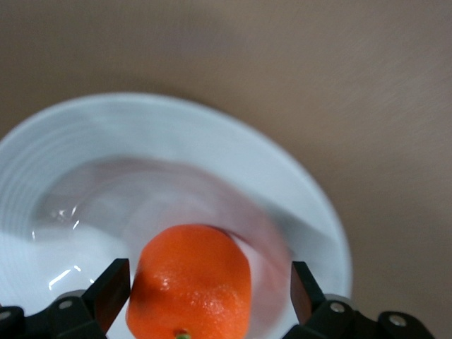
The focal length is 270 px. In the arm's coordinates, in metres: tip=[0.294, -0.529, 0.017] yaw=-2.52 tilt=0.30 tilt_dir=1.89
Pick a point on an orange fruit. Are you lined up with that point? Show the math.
Orange fruit: at (189, 282)
Going straight down, the gripper lands at: (211, 276)
Offset right in the image ≈ -0.005 m
Offset up in the image ≈ 0.020 m (as if seen from straight overhead; perspective puts the point's pixel below the landing spot)
Image right, in the arm's axes = (cos(yaw), sin(yaw)) = (cos(-2.52), sin(-2.52)) = (-0.813, -0.582)
Image up, in the arm's axes = (-sin(yaw), cos(yaw)) = (0.582, -0.813)
Move = offset right × image right + offset up × image up = -0.005 × (-0.813, -0.582) + 0.020 × (0.582, -0.813) = (0.016, -0.013) m
New position = tip + move = (0.294, -0.529) + (0.016, -0.013) = (0.310, -0.542) m
Distance to move = √(0.016² + (-0.013)²) = 0.021 m
Lined up (within 0.02 m)? 0.021 ≥ 0.02, so no
